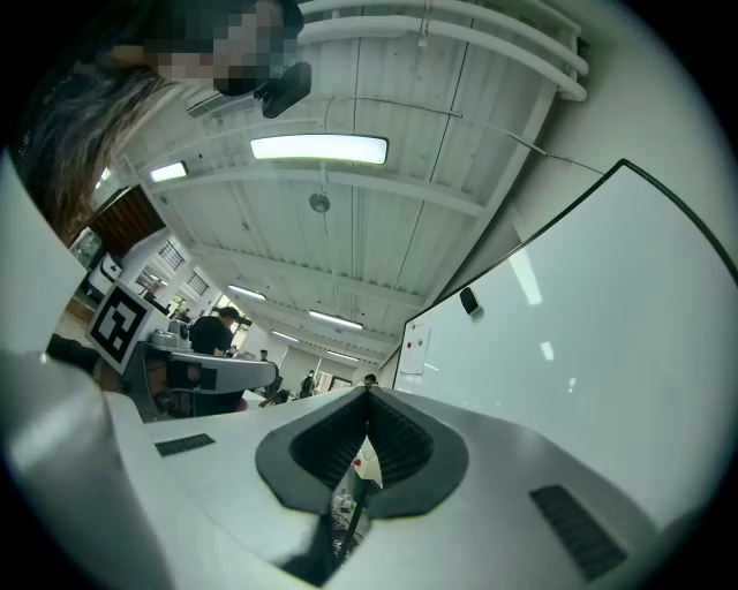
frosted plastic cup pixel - Not in frame.
